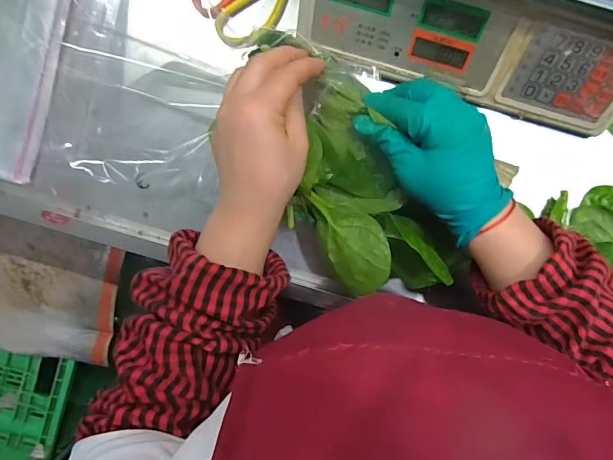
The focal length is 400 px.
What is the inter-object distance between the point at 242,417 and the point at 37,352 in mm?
639

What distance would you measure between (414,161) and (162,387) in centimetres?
23.8

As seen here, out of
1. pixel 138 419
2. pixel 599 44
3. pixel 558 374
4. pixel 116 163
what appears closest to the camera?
pixel 558 374

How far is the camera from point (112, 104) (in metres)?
0.45

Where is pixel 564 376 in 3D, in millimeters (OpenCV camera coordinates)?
(143, 81, 206)

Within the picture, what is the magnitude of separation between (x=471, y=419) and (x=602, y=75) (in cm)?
34.3

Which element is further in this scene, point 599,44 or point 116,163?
point 116,163

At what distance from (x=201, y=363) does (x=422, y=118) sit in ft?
0.77

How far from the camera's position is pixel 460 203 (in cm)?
28.7

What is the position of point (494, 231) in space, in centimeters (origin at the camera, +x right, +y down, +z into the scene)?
(14.1, 0.1, 28.5)

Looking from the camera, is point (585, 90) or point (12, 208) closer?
point (585, 90)

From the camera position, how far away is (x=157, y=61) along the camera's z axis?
44.4 cm

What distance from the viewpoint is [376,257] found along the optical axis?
0.32 metres

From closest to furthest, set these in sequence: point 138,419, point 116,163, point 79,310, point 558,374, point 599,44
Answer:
1. point 558,374
2. point 138,419
3. point 599,44
4. point 116,163
5. point 79,310

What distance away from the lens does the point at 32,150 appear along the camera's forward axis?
45.1cm

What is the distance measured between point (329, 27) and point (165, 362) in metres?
0.32

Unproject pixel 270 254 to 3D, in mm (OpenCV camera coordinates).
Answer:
(-29, 22, 368)

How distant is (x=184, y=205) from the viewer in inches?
17.44

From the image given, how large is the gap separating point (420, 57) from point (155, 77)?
0.27 meters

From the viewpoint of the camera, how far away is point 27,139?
1.473 feet

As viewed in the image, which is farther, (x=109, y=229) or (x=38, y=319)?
(x=38, y=319)

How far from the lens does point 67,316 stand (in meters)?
0.69

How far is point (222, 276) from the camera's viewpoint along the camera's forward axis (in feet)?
0.94
